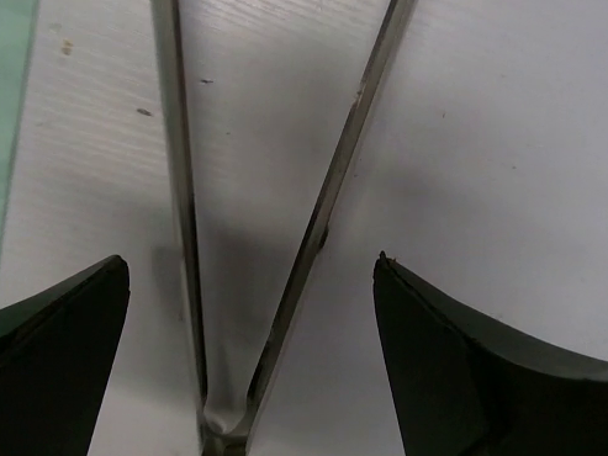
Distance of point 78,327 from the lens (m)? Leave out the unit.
0.107
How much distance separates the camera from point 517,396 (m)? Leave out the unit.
0.066
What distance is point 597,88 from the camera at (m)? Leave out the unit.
0.152
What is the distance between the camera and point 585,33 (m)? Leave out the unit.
0.146
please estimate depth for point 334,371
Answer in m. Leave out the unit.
0.187
